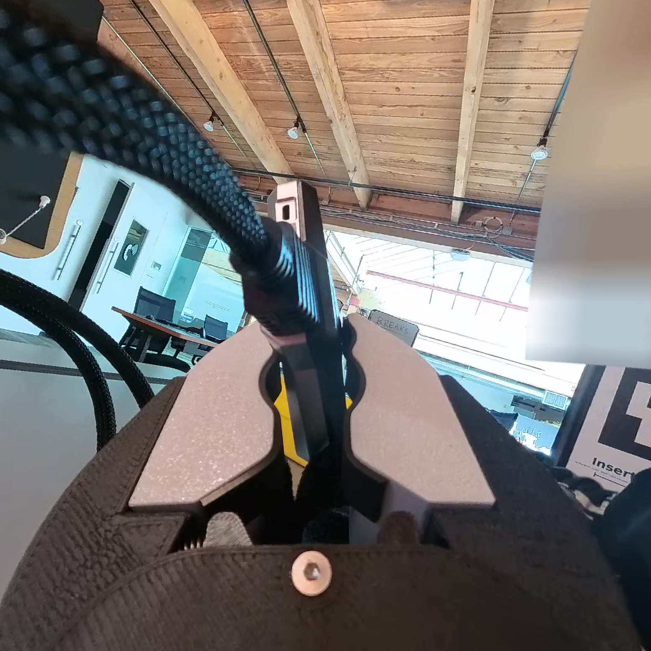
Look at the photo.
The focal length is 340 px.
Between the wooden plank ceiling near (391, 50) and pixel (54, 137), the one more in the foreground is pixel (54, 137).
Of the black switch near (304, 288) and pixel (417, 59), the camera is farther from pixel (417, 59).
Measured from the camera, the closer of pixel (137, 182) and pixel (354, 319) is pixel (354, 319).
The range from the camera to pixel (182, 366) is 307.3 cm.
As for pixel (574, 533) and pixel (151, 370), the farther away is pixel (151, 370).
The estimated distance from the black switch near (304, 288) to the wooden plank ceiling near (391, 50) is 356.3 cm.
